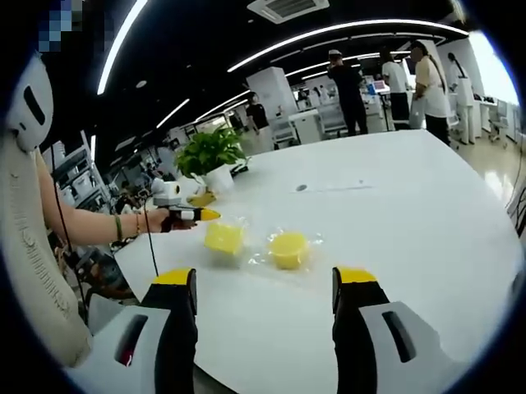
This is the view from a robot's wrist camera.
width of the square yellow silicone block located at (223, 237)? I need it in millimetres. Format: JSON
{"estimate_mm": 68}
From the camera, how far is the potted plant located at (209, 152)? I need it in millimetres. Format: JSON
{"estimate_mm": 769}
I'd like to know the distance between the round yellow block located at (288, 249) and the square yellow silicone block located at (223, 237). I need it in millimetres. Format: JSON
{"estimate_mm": 164}
